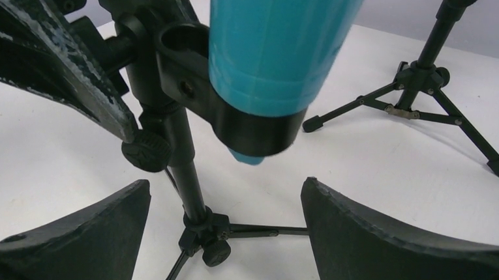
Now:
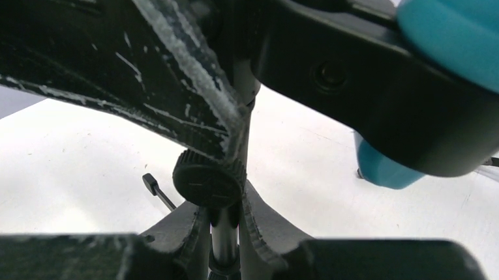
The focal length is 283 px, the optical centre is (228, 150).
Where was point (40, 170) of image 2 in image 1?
[10, 129]
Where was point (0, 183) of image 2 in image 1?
out of view
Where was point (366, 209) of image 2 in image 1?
[306, 159]
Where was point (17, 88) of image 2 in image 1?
moved
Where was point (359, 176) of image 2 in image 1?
[304, 130]
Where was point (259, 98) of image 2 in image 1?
hidden
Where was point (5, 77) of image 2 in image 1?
moved
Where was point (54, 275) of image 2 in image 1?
on the gripper
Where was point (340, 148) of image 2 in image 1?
hidden
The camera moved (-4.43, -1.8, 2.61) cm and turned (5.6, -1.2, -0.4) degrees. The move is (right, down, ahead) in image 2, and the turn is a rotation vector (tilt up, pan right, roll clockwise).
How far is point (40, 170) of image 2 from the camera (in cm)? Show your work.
In image 1: (10, 129)
Lens distortion: small
With the camera's turn undone = (10, 129) rotated by (-5.6, 1.2, 0.4) degrees = (20, 155)
Shift in x = 20 - 40 = -20 px
Pixels from centre = 20 - 228 = -208 px
Depth = (focal length * move right - pixels from centre * move ahead) / shift = (283 * (-4.43) - (-208) * 2.61) / (-20) = (-1253.69 - (-542.88)) / (-20) = -710.81 / (-20) = 35.5 cm
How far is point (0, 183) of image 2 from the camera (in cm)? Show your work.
In image 1: out of view, so can't triangulate
Depth ≈ 34.0 cm
